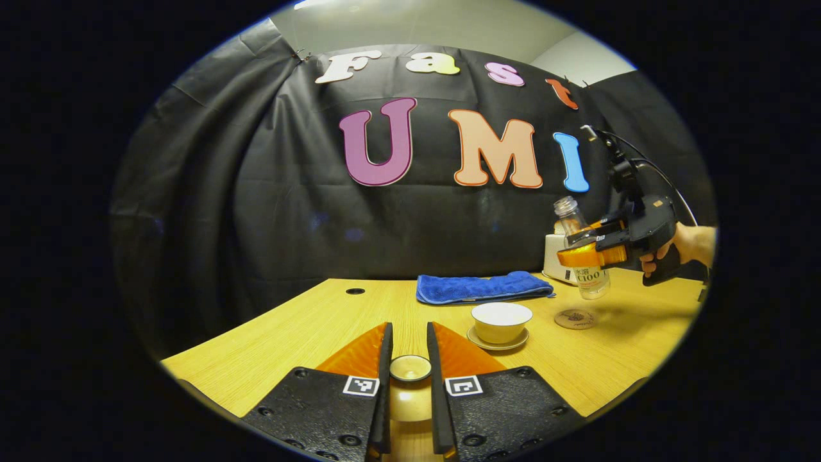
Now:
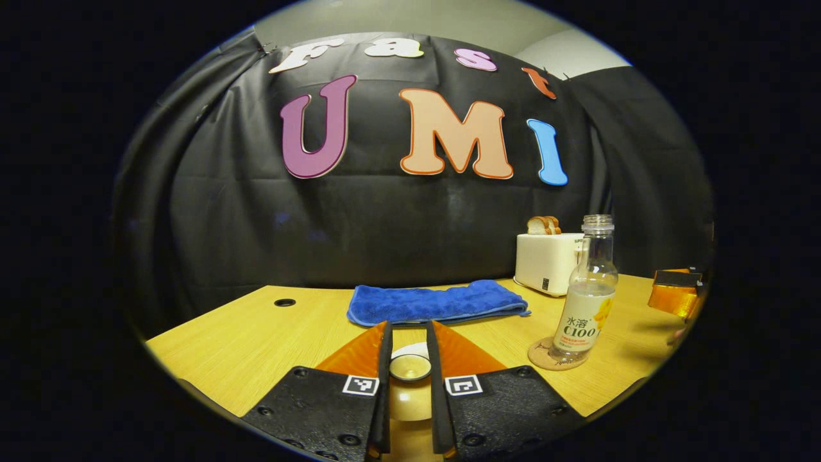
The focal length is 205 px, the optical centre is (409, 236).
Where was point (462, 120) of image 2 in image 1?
[500, 138]
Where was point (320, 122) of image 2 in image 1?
[383, 138]
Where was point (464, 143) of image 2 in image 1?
[503, 158]
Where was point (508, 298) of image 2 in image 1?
[538, 283]
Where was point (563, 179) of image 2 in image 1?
[585, 187]
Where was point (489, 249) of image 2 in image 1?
[523, 247]
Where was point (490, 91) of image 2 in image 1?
[521, 107]
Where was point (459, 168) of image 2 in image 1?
[499, 180]
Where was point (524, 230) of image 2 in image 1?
[552, 231]
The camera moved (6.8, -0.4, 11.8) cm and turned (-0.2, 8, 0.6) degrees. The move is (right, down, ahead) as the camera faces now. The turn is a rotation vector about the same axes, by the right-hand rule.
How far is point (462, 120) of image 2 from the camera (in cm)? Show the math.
Match in image 1: (500, 138)
Lens distortion: too large to triangulate
Depth ≈ 50.1 cm
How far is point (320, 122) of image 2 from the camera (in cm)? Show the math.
Match in image 1: (383, 138)
Lens distortion: too large to triangulate
Depth ≈ 45.0 cm
